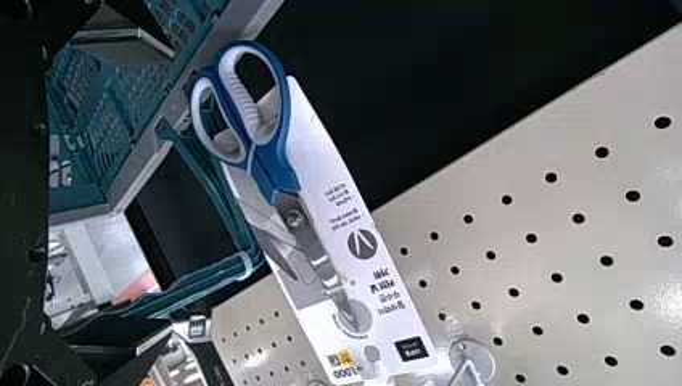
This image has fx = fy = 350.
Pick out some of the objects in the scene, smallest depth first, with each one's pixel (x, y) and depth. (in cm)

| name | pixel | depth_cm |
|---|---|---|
| blue scissors | [254, 145] | 18.9 |
| white pegboard | [555, 243] | 21.9 |
| metal pegboard hook | [473, 365] | 25.8 |
| teal plastic basket | [98, 111] | 28.6 |

